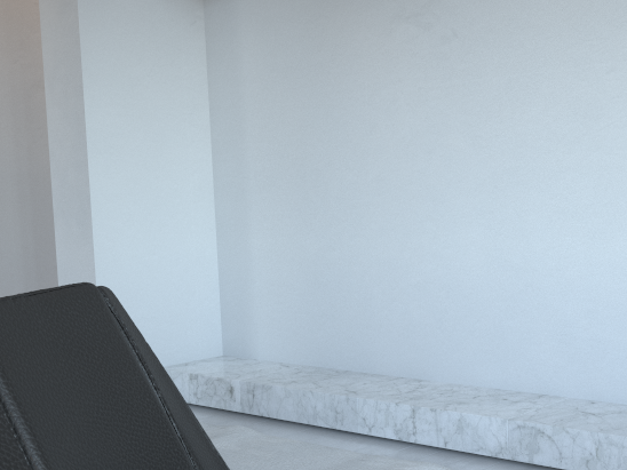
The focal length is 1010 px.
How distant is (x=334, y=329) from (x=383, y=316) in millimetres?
295

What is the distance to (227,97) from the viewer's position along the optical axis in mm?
4739

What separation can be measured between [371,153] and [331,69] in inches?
16.4

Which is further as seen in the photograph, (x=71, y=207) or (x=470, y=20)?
(x=71, y=207)

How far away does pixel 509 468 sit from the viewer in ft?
10.6

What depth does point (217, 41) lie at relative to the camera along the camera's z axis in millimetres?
4757

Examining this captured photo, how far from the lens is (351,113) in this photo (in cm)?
419

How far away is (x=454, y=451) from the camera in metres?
3.48

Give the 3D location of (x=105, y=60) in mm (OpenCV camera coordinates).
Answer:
(-882, -746, 4451)

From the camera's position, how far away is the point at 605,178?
337 centimetres

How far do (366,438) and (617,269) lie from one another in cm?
111

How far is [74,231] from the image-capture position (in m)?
4.50

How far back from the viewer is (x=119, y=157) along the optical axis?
14.7 ft

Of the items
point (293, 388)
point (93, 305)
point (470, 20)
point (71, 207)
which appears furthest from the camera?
point (71, 207)

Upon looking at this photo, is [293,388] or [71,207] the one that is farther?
[71,207]

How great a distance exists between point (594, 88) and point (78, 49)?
219 cm

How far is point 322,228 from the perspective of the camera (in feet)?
14.3

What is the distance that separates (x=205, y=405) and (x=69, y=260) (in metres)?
0.88

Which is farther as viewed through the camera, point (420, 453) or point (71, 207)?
point (71, 207)

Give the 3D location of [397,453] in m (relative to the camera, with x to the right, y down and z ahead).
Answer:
(0.29, 0.76, 3.50)

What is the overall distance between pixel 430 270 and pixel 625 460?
48.0 inches

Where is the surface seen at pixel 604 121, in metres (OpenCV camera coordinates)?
(0.98, -0.38, 3.36)

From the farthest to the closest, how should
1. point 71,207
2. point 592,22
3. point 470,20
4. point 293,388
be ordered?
point 71,207
point 293,388
point 470,20
point 592,22
